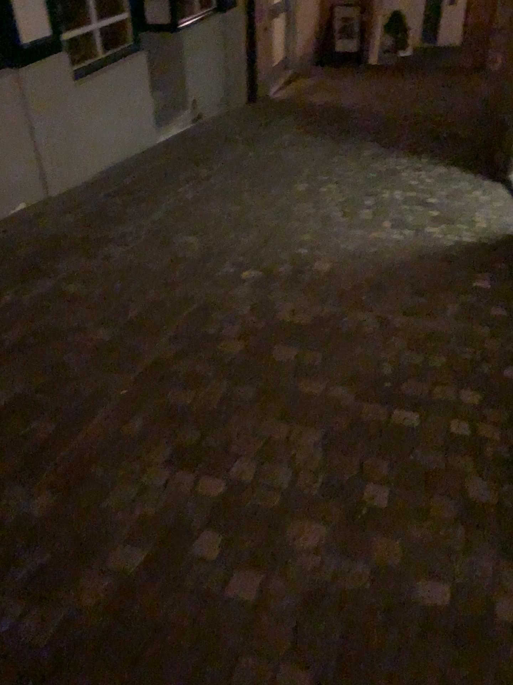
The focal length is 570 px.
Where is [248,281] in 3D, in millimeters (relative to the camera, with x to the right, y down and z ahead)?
(-35, -275, 2881)

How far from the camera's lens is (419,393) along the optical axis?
208 cm

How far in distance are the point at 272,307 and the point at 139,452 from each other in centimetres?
108

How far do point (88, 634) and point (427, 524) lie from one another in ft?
2.95

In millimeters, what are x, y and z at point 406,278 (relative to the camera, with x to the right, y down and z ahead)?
(786, -296, 2959)

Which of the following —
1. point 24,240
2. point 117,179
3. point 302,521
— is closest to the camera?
point 302,521

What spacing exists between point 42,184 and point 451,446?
9.85ft

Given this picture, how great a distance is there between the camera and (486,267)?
10.2 feet

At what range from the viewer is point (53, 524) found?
1.54 meters

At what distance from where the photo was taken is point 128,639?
49.8 inches

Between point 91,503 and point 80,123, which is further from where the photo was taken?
point 80,123

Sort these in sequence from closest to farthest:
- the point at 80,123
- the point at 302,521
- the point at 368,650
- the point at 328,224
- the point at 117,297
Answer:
the point at 368,650, the point at 302,521, the point at 117,297, the point at 328,224, the point at 80,123

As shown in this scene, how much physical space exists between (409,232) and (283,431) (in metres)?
2.13

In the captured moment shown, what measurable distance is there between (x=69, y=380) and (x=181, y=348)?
462 mm

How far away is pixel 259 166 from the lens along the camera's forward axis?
475cm

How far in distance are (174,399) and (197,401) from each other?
88mm

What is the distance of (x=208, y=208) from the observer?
381cm

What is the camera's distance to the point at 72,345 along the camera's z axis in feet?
7.51

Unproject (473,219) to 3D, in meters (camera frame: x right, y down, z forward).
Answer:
(1.47, -0.78, 3.83)

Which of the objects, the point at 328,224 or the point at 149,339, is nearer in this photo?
the point at 149,339

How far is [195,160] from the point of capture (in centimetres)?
481

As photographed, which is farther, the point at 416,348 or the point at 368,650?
the point at 416,348

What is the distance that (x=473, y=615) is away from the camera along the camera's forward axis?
4.30 feet
